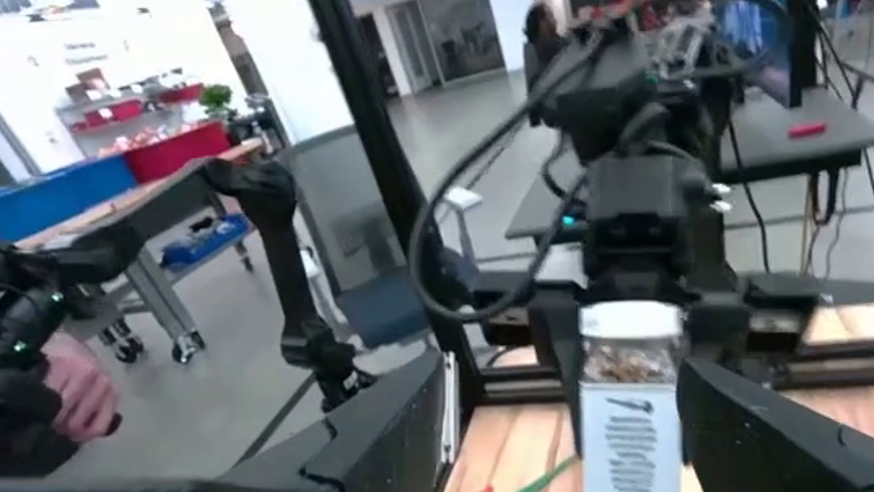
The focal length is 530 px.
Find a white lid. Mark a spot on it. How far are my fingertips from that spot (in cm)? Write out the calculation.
Where the fingertips would meet: pixel (566, 378), depth ≈ 10.9 cm
White lid: pixel (620, 320), depth ≈ 22.8 cm
Ahead = object depth - fingertip depth = 22.8 - 10.9 = 11.9 cm
Right of the fingertips ≈ 3.5 cm
Down from the fingertips ≈ -0.5 cm
Straight-line distance = √(ahead² + right² + down²) = √(11.9² + 3.5² + (-0.5)²) = 12.4 cm
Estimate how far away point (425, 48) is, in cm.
568.9
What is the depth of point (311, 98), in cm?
407.7
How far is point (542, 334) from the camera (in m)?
0.29
